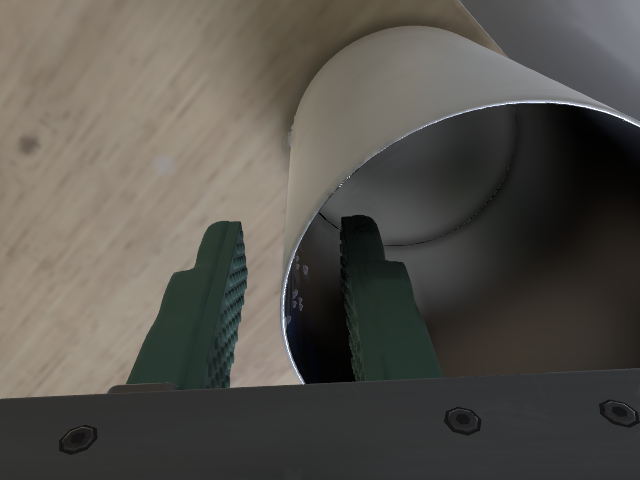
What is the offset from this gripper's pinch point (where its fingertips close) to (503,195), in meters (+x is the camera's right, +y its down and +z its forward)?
(0.095, -0.023, 0.086)

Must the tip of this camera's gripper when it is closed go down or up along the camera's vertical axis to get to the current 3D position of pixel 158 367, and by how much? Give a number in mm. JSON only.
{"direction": "down", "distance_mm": 22}

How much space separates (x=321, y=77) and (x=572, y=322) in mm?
131

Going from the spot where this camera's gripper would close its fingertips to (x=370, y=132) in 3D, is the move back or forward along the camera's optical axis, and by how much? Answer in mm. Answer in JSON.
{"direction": "back", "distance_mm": 44}

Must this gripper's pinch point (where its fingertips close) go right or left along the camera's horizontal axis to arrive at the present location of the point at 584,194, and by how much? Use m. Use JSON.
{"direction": "right", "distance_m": 0.101}

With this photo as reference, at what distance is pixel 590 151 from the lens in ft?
0.565

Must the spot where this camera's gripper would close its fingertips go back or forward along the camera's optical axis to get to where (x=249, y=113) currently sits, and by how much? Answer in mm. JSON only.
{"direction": "forward", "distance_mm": 76}

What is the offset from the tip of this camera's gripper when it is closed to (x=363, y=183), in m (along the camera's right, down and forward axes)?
(0.029, -0.029, 0.090)

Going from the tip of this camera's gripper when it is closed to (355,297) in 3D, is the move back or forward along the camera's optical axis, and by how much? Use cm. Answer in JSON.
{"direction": "back", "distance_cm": 4.4}

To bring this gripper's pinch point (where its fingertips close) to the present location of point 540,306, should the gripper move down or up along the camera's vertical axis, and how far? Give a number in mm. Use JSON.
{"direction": "down", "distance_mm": 22}

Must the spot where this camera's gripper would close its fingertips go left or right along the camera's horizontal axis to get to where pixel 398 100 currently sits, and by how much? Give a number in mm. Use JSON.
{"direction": "right", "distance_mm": 27}

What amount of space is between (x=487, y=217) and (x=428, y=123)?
0.158 meters

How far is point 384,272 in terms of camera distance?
0.127 m

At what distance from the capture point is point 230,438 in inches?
2.68

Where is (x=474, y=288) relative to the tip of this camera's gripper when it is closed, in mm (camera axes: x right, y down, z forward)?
(74, 18, 60)

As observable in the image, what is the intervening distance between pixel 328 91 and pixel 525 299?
10.7 cm

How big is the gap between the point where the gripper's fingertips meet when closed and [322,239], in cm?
7.4

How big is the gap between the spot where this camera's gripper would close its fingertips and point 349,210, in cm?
10.0

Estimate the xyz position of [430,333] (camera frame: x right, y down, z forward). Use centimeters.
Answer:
(4.3, 3.7, 20.6)

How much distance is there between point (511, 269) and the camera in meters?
0.217
